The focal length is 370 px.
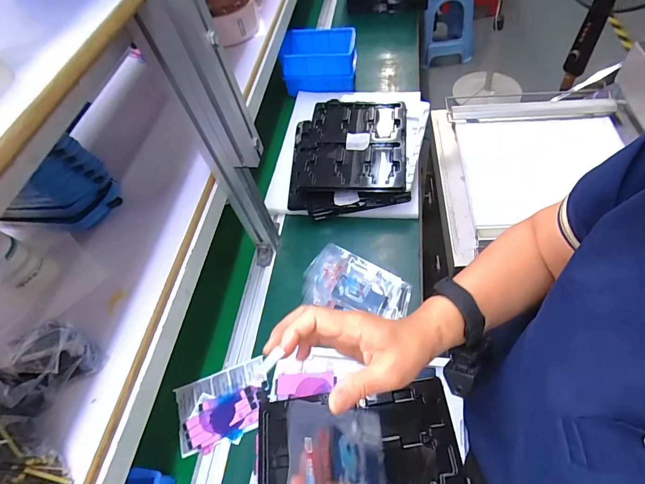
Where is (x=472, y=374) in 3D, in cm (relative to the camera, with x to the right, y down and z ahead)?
(14.6, 12.8, 34.7)

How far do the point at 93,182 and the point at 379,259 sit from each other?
47.8 cm

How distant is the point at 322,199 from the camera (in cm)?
77.1

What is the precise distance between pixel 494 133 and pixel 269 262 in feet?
2.221

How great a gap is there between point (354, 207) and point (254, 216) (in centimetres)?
21.0

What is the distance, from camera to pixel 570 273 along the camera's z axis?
0.260 metres

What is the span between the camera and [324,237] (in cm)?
81.6

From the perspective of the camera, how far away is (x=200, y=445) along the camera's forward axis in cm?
59.5

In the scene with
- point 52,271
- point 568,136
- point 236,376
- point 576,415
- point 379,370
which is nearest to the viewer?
point 576,415

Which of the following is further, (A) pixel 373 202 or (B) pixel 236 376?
(A) pixel 373 202

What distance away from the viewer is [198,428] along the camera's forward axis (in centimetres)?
60.8

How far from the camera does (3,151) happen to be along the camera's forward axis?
0.262 m

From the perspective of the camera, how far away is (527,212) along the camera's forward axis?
109.0 cm

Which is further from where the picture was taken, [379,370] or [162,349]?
[162,349]

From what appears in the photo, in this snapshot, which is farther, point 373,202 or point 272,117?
point 272,117

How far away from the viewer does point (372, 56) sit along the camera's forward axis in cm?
109.0

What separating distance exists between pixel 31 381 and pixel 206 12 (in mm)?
418

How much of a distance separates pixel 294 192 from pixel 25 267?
450 millimetres

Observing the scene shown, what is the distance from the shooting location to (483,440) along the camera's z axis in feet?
1.148

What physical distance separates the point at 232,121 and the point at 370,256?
37.6 cm

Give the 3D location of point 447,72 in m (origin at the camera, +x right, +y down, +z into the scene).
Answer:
(0.793, -1.069, 2.277)

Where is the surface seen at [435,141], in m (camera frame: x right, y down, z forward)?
(0.312, -0.276, 0.993)

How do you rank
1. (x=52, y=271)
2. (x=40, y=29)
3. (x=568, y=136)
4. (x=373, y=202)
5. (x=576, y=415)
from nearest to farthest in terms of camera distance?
(x=576, y=415)
(x=40, y=29)
(x=52, y=271)
(x=373, y=202)
(x=568, y=136)
